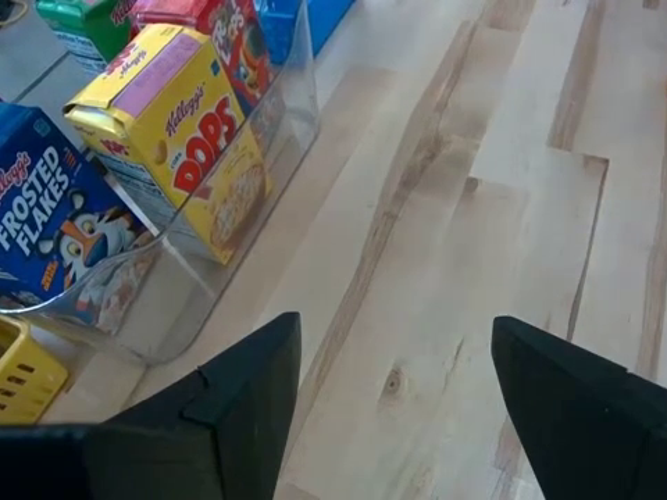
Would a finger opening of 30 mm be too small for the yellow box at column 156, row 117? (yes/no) yes
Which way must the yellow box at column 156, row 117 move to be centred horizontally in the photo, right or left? right
